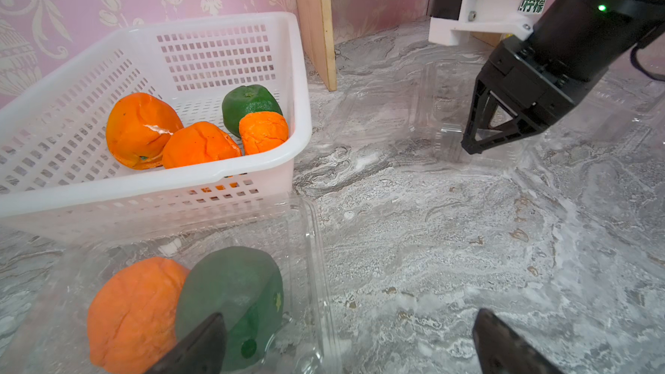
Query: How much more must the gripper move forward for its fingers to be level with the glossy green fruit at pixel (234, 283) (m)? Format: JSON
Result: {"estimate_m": 0.050}
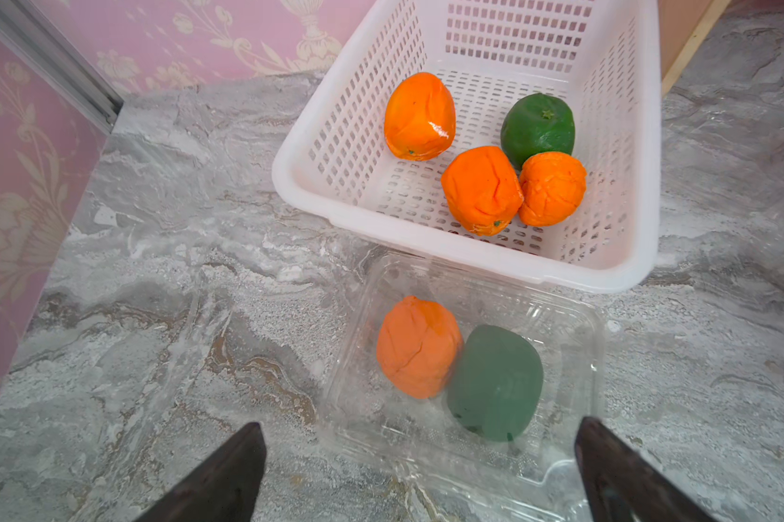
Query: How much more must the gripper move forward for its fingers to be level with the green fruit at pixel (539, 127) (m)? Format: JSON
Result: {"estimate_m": 0.255}
